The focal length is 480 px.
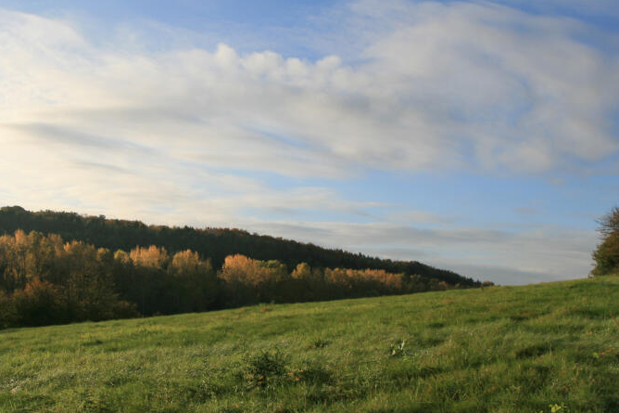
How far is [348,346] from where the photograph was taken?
9671mm

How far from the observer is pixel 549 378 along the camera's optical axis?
6647 millimetres

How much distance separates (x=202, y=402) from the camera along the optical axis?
6.64m

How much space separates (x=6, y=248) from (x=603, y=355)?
75.5 metres

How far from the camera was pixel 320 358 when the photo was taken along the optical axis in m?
8.69

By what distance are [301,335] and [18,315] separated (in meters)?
31.1

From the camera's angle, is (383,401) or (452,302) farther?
(452,302)

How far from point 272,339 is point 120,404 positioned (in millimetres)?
5690

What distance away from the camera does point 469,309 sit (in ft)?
47.2

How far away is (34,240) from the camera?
7373 centimetres

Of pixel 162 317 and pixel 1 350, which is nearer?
pixel 1 350

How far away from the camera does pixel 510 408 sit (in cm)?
564

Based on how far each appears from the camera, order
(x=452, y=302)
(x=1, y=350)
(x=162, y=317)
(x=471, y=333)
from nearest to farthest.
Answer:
(x=471, y=333), (x=1, y=350), (x=452, y=302), (x=162, y=317)

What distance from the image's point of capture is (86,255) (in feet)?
222

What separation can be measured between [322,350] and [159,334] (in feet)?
22.7

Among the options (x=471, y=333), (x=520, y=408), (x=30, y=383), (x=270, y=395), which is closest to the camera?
(x=520, y=408)

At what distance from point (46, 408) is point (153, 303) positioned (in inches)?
2690

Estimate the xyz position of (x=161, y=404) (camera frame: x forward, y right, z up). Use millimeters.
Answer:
(6535, -2102, -2800)

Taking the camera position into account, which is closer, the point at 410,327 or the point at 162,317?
the point at 410,327

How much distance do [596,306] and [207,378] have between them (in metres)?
10.2

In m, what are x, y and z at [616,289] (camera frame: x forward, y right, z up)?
(17.68, 10.66, -2.93)

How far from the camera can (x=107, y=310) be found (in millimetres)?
41458

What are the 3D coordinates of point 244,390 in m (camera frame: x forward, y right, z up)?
(7.09, -1.00, -2.78)
